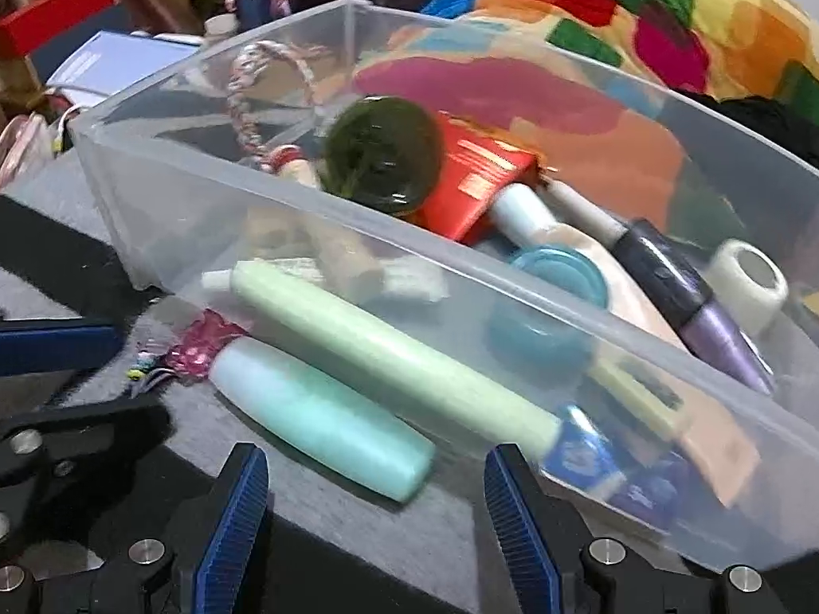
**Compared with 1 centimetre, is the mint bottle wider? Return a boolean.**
true

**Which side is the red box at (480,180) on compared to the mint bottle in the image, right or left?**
right

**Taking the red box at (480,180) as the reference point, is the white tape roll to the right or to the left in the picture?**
right

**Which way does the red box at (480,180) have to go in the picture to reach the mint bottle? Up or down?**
down

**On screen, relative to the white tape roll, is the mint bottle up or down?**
down

